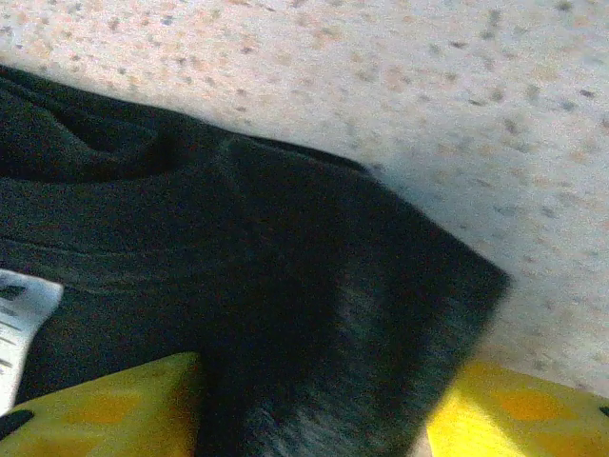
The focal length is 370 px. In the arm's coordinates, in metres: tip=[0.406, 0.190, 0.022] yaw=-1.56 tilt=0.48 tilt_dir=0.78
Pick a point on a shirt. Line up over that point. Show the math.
Shirt: pixel (239, 248)
Where the gripper would land: (311, 370)
Gap right in the picture ≈ -0.018 m
Gap up in the picture ≈ 0.031 m
Picture right, in the arm's axes = (cos(yaw), sin(yaw)) = (cos(-1.56), sin(-1.56)) = (0.011, -1.000)
Picture up, in the arm's axes = (-sin(yaw), cos(yaw)) = (1.000, 0.011)
Move = gap right × picture right + gap up × picture up = -0.018 × (0.011, -1.000) + 0.031 × (1.000, 0.011) = (0.031, 0.018) m
New position = tip + move = (0.406, 0.190) + (0.031, 0.018) = (0.437, 0.208) m
Length of the move = √(0.031² + 0.018²) = 0.036 m
Already lined up (within 0.02 m)? 0.036 ≥ 0.02, so no
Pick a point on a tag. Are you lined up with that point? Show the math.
Tag: pixel (19, 315)
Where the gripper would land: (311, 370)
Gap right in the picture ≈ -0.086 m
Gap up in the picture ≈ 0.009 m
Picture right, in the arm's axes = (cos(yaw), sin(yaw)) = (cos(-1.56), sin(-1.56)) = (0.011, -1.000)
Picture up, in the arm's axes = (-sin(yaw), cos(yaw)) = (1.000, 0.011)
Move = gap right × picture right + gap up × picture up = -0.086 × (0.011, -1.000) + 0.009 × (1.000, 0.011) = (0.008, 0.086) m
New position = tip + move = (0.406, 0.190) + (0.008, 0.086) = (0.414, 0.276) m
Length of the move = √(0.008² + 0.086²) = 0.086 m
Lined up (within 0.02 m)? 0.086 ≥ 0.02, so no
